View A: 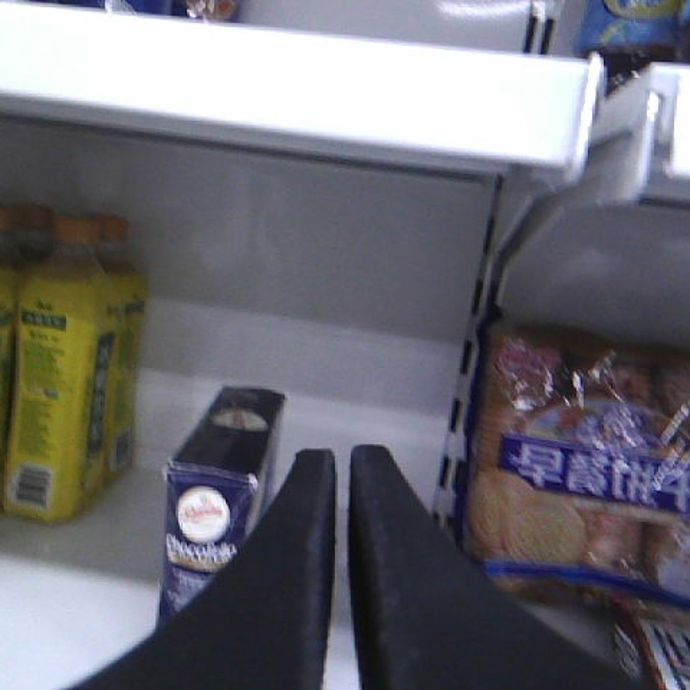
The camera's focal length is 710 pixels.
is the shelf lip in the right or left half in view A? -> Right.
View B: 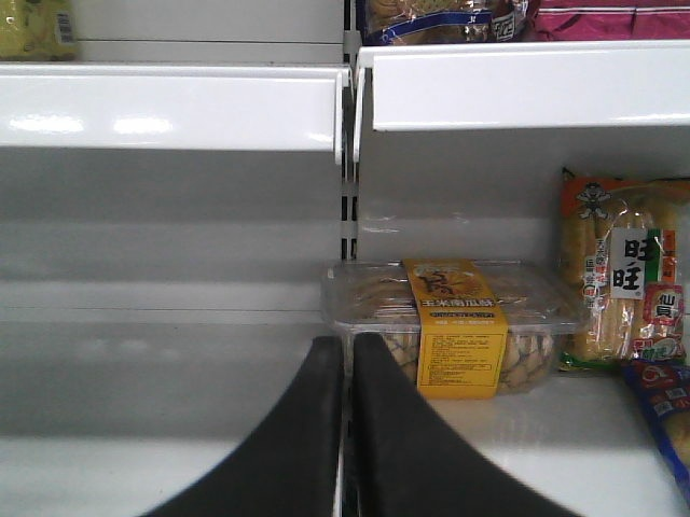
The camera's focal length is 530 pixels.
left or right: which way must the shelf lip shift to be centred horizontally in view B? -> Right.
